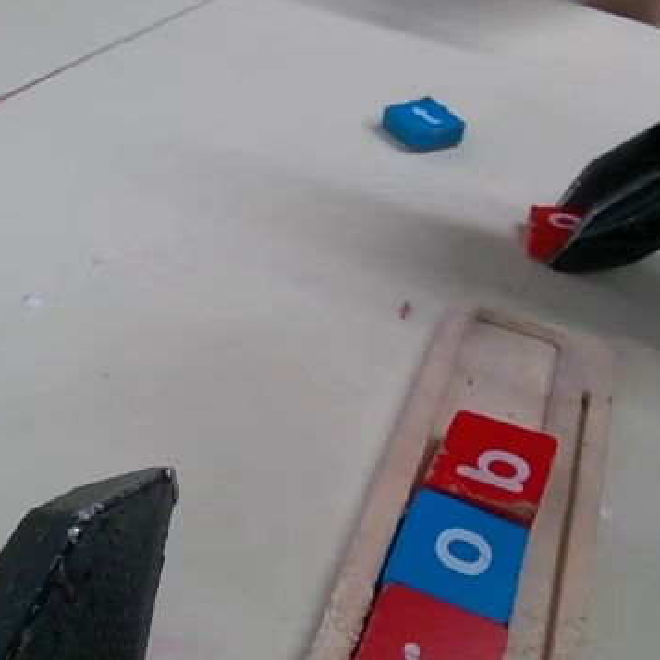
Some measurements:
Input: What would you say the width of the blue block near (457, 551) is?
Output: 3.1 centimetres
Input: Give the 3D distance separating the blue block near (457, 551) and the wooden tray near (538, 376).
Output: 8.3 centimetres
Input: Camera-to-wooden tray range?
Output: 24.0 centimetres
